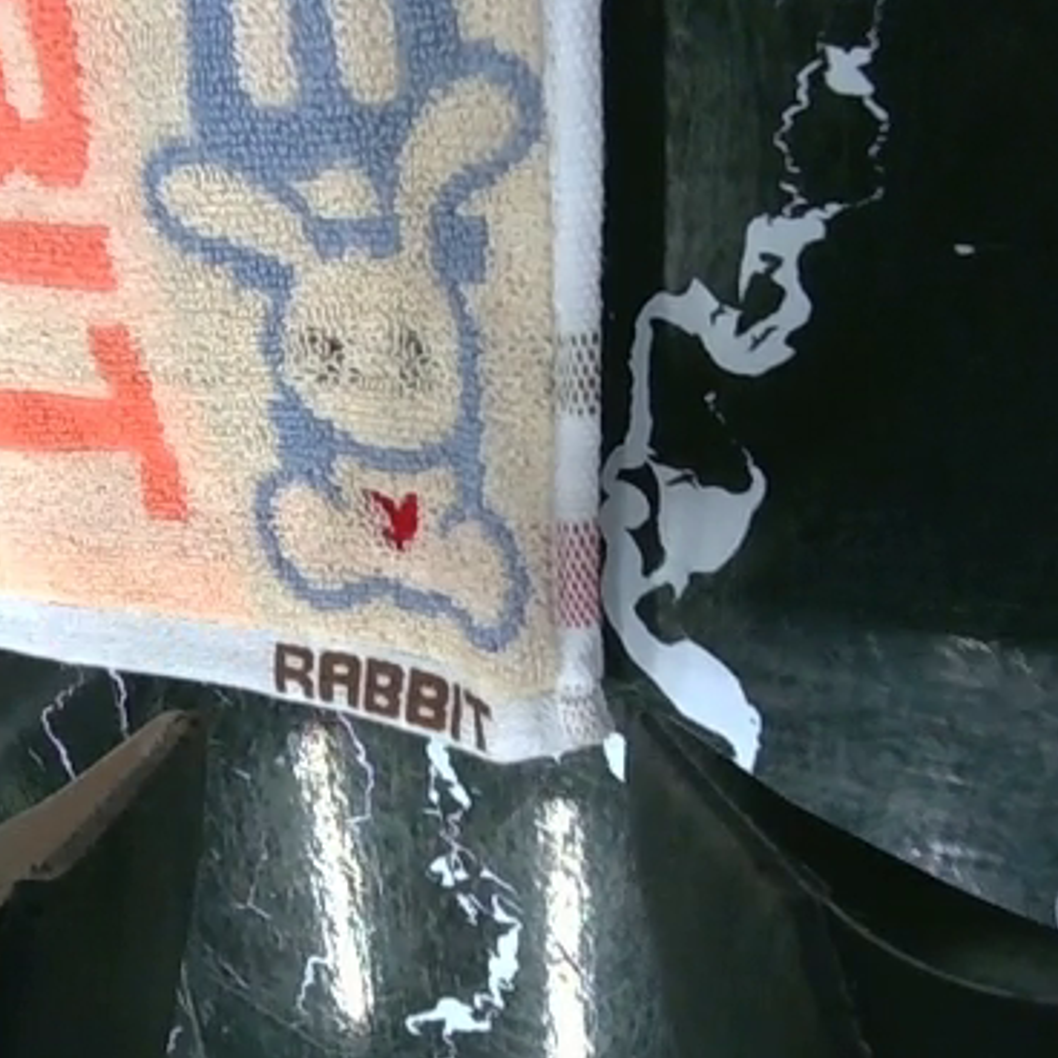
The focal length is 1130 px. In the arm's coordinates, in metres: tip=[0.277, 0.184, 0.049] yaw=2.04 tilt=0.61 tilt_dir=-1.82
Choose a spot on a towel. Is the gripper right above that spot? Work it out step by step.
Towel: at (81, 280)
Where the gripper would land: (494, 656)
Error right in the picture ≈ -0.071 m
Error up in the picture ≈ 0.050 m
Picture right, in the arm's axes = (cos(yaw), sin(yaw)) = (cos(2.04), sin(2.04)) = (-0.452, 0.892)
Picture up, in the arm's axes = (-sin(yaw), cos(yaw)) = (-0.892, -0.452)
Move = error right · picture right + error up · picture up = -0.071 · (-0.452, 0.892) + 0.050 · (-0.892, -0.452) = (-0.013, -0.086) m
Target = tip + move = (0.277, 0.184) + (-0.013, -0.086) = (0.264, 0.098) m
Length of the move = √((-0.013)² + (-0.086)²) = 0.087 m
Lined up (within 0.02 m)? 0.087 ≥ 0.02, so no
